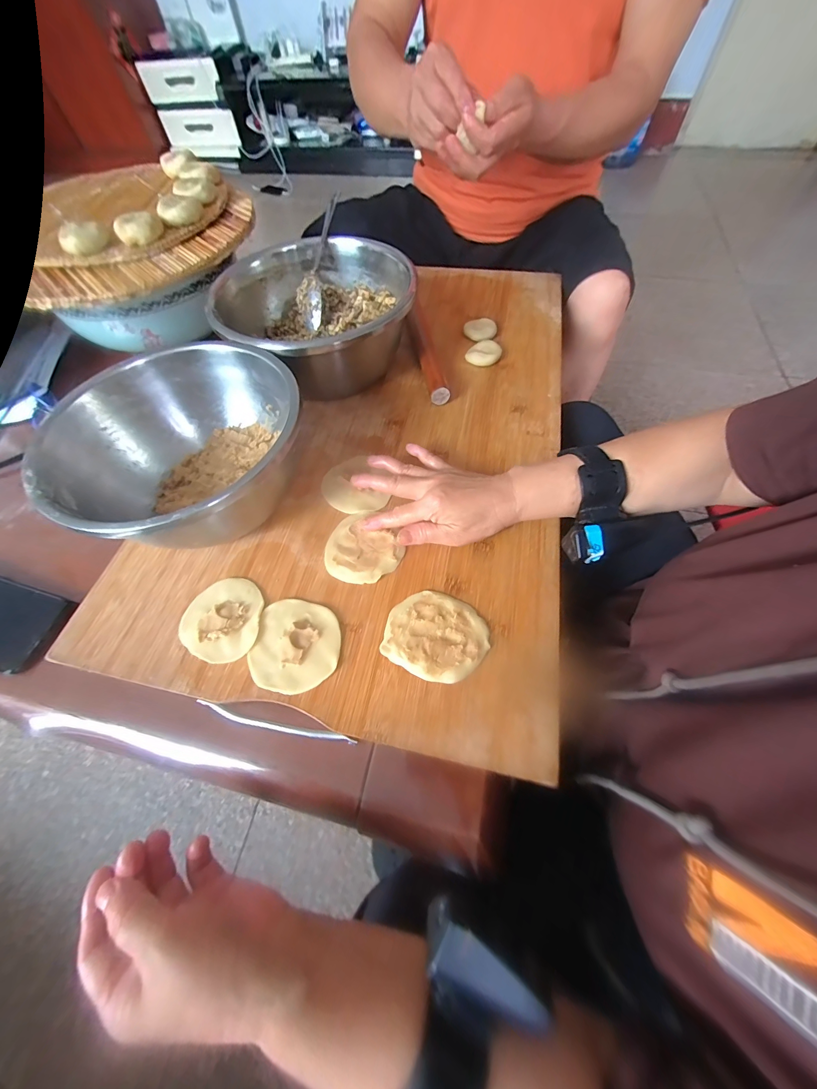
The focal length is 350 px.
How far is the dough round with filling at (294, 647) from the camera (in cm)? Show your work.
Edge pixels: (292, 599), (292, 695)
Physical size ≈ 8.5 cm
Size in the image = 695 - 599 = 96 px
Distance = focal length × physical size / size in the image = 350 × 8.5 / 96 = 31.0 cm
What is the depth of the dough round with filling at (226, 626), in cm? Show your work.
Edge pixels: (179, 622), (259, 622)
Physical size ≈ 7.4 cm
Size in the image = 259 - 179 = 80 px
Distance = focal length × physical size / size in the image = 350 × 7.4 / 80 = 32.4 cm
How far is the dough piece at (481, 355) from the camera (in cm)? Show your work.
Edge pixels: (465, 354), (502, 354)
Physical size ≈ 5.3 cm
Size in the image = 502 - 465 = 37 px
Distance = focal length × physical size / size in the image = 350 × 5.3 / 37 = 50.1 cm
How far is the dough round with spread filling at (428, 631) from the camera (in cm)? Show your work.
Edge pixels: (390, 611), (481, 662)
Physical size ≈ 9.2 cm
Size in the image = √((481 - 390)² + (662 - 611)²) = 104 px
Distance = focal length × physical size / size in the image = 350 × 9.2 / 104 = 31.0 cm
